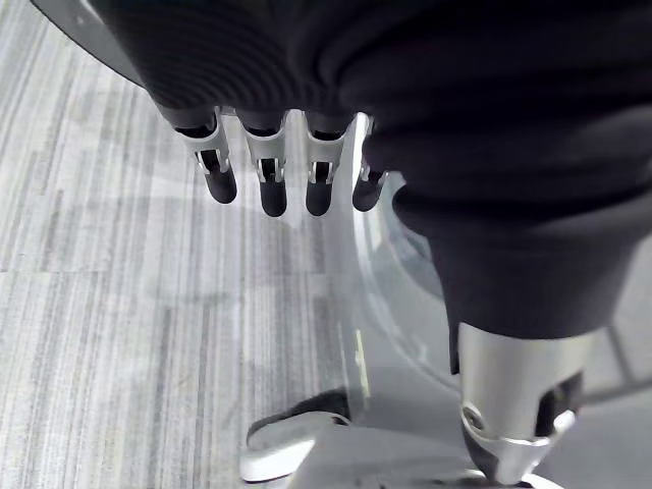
Question: Depth order question: does the spot at pixel column 297, row 96 come after the spot at pixel column 580, row 473 going away from the camera? Return JSON.
Answer: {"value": false}

Question: Looking at this photo, is the spot at pixel column 85, row 315 or the spot at pixel column 165, row 137 farther from where the picture was taken? Return JSON.
Answer: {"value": "spot at pixel column 165, row 137"}

Question: Is the spot at pixel column 139, row 357 at a shallower depth than the spot at pixel column 194, row 243? Return JSON.
Answer: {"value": true}

Question: Checking: how far is the spot at pixel column 254, row 249 from my camera right now? I need it in metres. Roughly is fine. Return JSON.
Answer: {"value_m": 0.62}

Question: Length of the straight line joining the spot at pixel column 194, row 243 and the spot at pixel column 85, row 315? I need it in metres. Roughly is fine. Return JSON.
Answer: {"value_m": 0.21}

